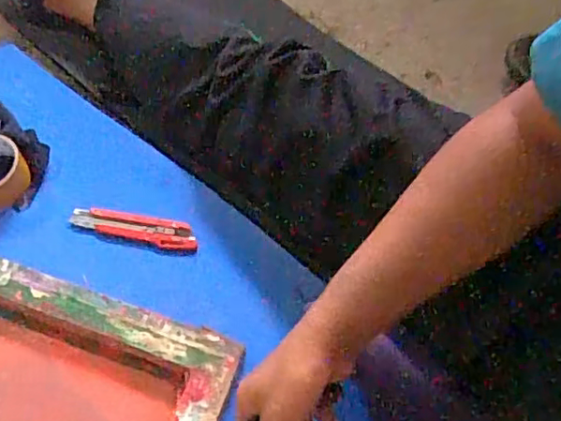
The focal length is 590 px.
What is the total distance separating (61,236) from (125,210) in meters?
0.079

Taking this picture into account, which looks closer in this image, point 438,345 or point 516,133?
point 516,133

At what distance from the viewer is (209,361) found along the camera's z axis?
0.586 meters

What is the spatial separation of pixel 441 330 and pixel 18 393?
42.6cm

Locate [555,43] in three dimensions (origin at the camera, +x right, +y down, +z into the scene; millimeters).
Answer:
(181, -110, 390)

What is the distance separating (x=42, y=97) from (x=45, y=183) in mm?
129

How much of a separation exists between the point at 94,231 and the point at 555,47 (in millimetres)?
507

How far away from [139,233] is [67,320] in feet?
0.409

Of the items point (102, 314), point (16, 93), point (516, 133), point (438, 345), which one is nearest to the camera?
point (516, 133)

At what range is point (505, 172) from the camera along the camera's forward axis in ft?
1.466

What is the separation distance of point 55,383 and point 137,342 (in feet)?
0.339

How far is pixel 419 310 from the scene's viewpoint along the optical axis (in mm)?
485

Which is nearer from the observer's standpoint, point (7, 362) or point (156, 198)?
point (7, 362)

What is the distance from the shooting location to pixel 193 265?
674 millimetres

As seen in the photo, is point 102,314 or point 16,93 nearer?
point 102,314

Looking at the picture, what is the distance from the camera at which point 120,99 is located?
0.803 metres

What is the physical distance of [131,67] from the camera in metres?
0.771

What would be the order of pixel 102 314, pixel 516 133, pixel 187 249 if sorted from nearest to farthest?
pixel 516 133 → pixel 102 314 → pixel 187 249

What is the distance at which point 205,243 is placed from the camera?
673mm

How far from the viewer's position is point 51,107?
0.753 m

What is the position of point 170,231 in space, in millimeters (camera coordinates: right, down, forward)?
(-127, 23, 676)

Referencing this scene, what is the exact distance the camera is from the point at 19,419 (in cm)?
60.1

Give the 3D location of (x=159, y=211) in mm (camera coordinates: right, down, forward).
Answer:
(-142, 0, 684)
